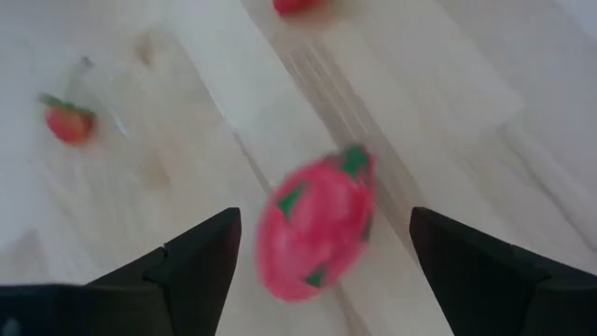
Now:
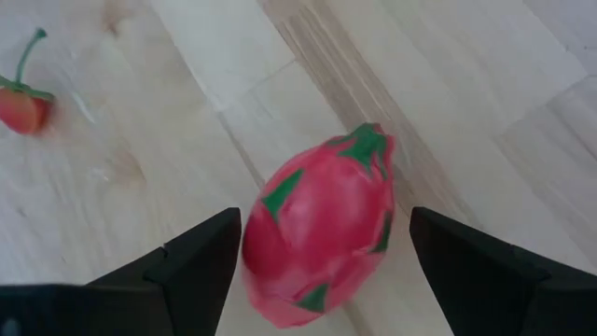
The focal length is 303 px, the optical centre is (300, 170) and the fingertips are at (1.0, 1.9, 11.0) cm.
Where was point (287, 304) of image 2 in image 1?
[292, 277]
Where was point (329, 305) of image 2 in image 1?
[326, 283]
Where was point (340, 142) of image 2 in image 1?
[335, 159]
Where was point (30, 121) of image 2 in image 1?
[77, 134]
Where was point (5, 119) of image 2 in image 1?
[56, 132]
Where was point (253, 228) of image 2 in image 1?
[267, 225]
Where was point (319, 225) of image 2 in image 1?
[319, 223]
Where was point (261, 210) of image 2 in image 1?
[275, 211]
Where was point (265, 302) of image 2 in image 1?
[275, 279]
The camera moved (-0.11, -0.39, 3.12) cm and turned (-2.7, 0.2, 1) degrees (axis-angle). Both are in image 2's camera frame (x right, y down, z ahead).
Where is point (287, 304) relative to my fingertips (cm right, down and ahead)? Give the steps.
In image 1: (292, 277)
Lens distortion: small
With the camera's turn undone = (292, 277) rotated by (2.7, -0.2, -1) degrees = (293, 261)
Parallax in y = 261 − 304 = -43 px
Pixels from centre = 261 − 170 = 91 px
Depth = (focal length × move down − pixels from centre × move ahead) ÷ parallax = (303 × (-0.39) − 91 × 3.12) ÷ (-43) = (-118.17 − 283.92) ÷ (-43) = -402.09 ÷ (-43) = 9.4 cm
Right of the camera = (x − centre x) × depth ÷ focal length = (287 − 300) × 9.4 ÷ 303 = -0.4 cm
Down from the camera = (y − centre y) × depth ÷ focal length = (304 − 170) × 9.4 ÷ 303 = 4.2 cm
From the fingertips = (right, down, depth) − fingertips = (-0.4, 4.2, 9.4) − (1.0, 1.9, 11.0) = (-1.4, 2.3, -1.6) cm
If I closed now, would that point be between the fingertips? maybe
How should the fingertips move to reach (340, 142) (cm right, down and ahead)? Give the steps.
In image 1: (335, 159)
Lens distortion: small
With the camera's turn undone = (335, 159) rotated by (2.7, -0.2, -1) degrees = (334, 144)
Parallax in x = 334 − 340 = -6 px, too small to triangulate
Depth ≈ 9.4 cm
Right of the camera = (x − centre x) × depth ÷ focal length = (340 − 300) × 9.4 ÷ 303 = 1.2 cm
Down from the camera = (y − centre y) × depth ÷ focal length = (142 − 170) × 9.4 ÷ 303 = -0.9 cm
From the fingertips = (right, down, depth) − fingertips = (1.2, -0.9, 9.4) − (1.0, 1.9, 11.0) = (0.2, -2.8, -1.6) cm
If I closed now, would that point be between the fingertips? no
